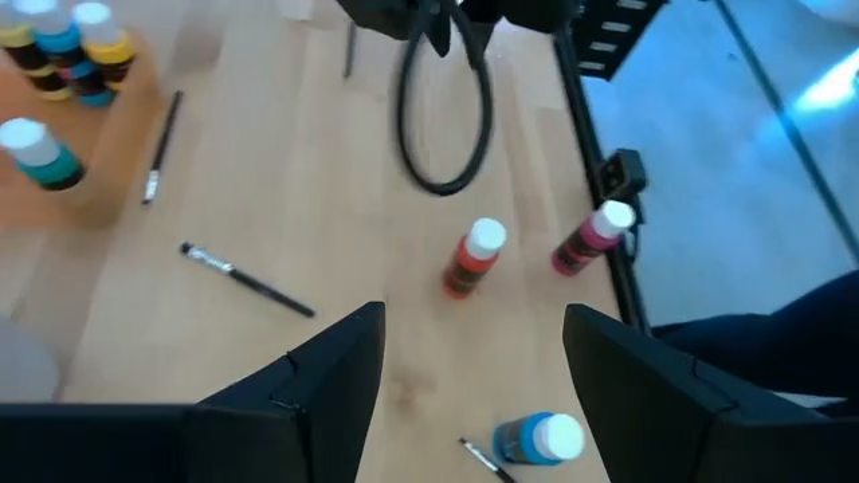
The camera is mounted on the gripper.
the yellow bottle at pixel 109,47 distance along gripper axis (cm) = 31
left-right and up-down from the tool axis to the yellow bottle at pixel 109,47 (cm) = 29 left; 9 up
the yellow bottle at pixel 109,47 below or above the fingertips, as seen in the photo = above
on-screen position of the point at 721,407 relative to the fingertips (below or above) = below
